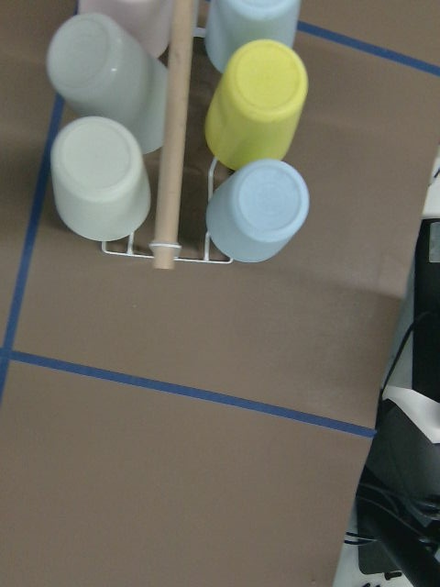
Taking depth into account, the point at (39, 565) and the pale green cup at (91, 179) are 40.8 centimeters apart.
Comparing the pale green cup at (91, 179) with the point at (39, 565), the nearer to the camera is the pale green cup at (91, 179).
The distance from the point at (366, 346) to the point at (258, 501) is 20.4 centimeters.
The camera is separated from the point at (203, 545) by 45.5 centimeters.
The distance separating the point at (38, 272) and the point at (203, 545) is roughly 33.6 centimeters.
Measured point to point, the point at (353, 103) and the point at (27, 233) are 36.3 centimeters apart.
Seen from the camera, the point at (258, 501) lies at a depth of 45.9 centimeters.
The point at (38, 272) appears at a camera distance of 42.5 centimeters.
